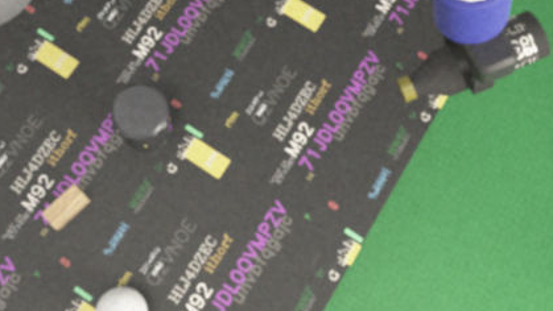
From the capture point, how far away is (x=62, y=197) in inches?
33.28

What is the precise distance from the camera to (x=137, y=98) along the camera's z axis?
2.595ft

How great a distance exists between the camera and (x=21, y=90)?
0.88 meters

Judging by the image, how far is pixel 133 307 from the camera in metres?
0.80

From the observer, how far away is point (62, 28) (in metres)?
0.91

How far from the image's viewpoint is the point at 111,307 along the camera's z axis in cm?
79.1

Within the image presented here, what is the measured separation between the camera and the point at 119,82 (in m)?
0.90
